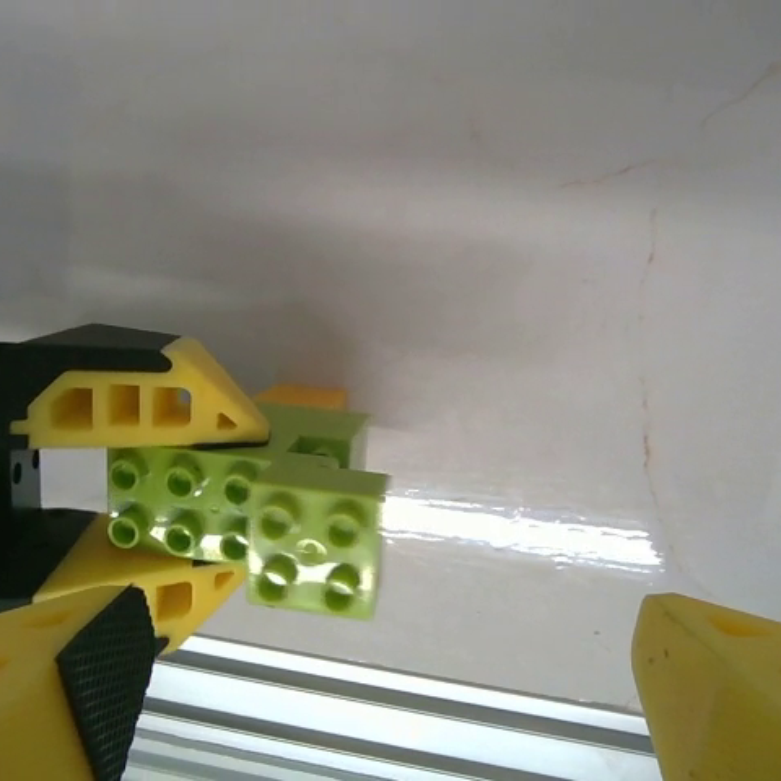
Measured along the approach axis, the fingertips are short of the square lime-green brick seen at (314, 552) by 5 centimetres.
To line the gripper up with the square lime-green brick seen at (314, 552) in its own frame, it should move 2 centimetres left and 3 centimetres down.
